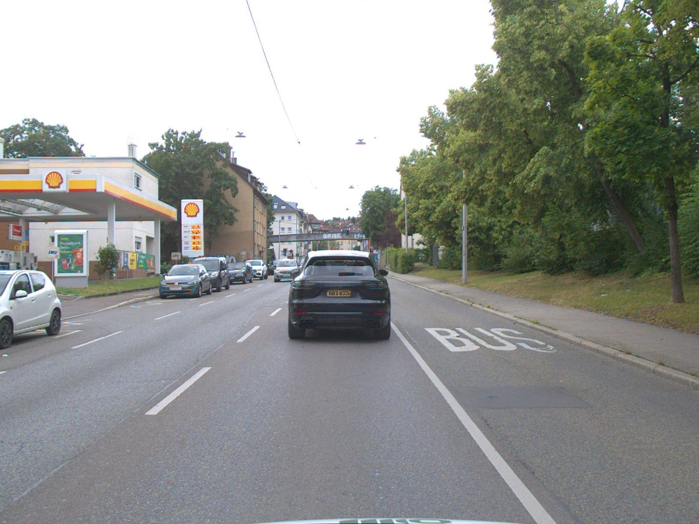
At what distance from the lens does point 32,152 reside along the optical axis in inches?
2864

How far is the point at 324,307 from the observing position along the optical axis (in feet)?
41.1

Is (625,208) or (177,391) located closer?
(177,391)

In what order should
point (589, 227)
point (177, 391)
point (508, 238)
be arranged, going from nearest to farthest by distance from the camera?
point (177, 391), point (589, 227), point (508, 238)

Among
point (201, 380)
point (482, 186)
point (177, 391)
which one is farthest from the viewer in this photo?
point (482, 186)

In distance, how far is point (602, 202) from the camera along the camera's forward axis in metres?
23.5

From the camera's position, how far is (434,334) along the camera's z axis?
14674 millimetres

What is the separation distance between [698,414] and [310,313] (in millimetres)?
6973

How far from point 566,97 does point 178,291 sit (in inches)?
701

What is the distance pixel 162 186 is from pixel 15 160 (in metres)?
20.0

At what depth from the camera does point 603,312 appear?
17.2 metres

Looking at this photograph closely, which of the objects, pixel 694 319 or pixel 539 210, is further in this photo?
pixel 539 210

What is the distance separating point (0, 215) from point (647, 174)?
4583 cm

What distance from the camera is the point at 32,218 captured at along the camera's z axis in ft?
167

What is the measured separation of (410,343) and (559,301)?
9.59m

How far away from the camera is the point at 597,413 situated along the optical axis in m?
7.08

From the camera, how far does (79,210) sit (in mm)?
46181

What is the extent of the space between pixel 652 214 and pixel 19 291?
63.5 ft

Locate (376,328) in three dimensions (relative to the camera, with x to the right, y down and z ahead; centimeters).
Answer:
(51, 118, 1312)

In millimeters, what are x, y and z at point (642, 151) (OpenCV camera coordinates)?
(6116, -2190, 14615)

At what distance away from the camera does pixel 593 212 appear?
24.9 metres

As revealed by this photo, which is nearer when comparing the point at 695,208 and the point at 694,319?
the point at 694,319

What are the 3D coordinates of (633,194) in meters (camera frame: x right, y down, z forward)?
(9.37, -2.13, 23.16)
